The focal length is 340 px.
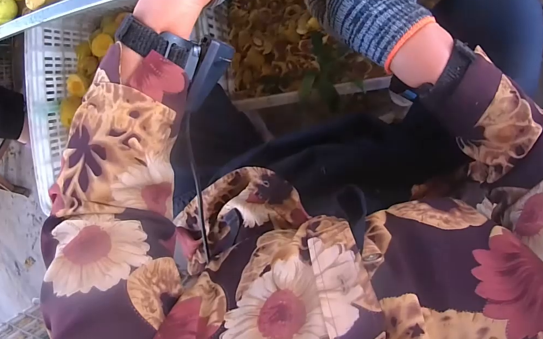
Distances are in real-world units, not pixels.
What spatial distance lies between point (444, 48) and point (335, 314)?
21.3 cm

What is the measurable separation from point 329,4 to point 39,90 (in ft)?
2.28

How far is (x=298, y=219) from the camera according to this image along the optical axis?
0.32 metres

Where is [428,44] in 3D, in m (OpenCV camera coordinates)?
(0.130, -0.094, 0.236)

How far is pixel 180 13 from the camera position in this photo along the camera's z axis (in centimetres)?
22.0

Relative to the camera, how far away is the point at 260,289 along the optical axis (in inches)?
8.99

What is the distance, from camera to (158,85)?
0.23 m

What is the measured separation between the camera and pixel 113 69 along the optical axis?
0.22 metres

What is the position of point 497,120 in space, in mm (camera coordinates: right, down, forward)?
(192, -31, 234)

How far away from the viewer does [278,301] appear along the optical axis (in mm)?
208

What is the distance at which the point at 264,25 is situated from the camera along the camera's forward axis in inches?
24.61

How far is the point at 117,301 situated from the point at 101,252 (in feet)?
0.14

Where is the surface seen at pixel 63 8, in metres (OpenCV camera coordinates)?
(-0.290, -0.219, 0.363)

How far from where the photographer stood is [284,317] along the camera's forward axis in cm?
19.9

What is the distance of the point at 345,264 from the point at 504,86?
0.642ft

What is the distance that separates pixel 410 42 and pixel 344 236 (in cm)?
15.9

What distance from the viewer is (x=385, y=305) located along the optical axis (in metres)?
0.18
